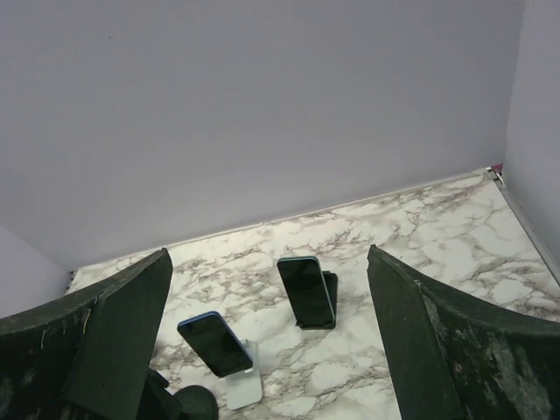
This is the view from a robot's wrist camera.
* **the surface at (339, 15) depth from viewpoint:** 53.3 cm.
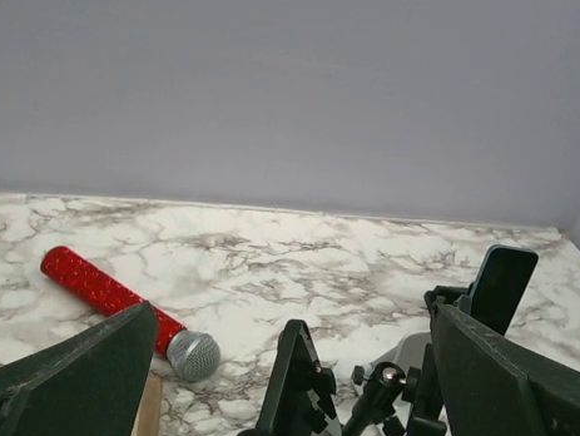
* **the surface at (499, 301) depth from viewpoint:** 60.8 cm.
